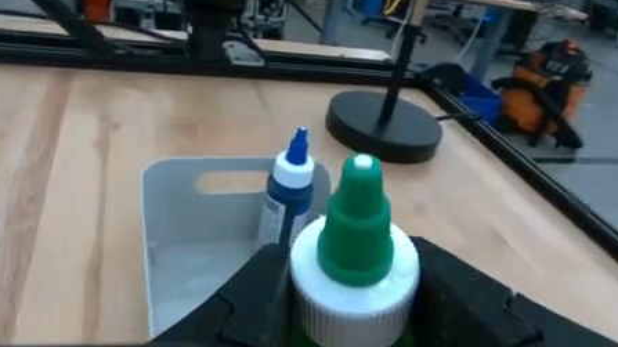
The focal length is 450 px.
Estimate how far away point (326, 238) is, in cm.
8.8
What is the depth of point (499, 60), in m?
3.825
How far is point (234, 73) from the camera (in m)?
0.659
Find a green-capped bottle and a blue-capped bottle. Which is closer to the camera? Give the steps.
Green-capped bottle: at (353, 248), depth: about 8.4 cm
Blue-capped bottle: at (291, 190), depth: about 31.2 cm
Compare the depths: 8.4 < 31.2
Answer: green-capped bottle
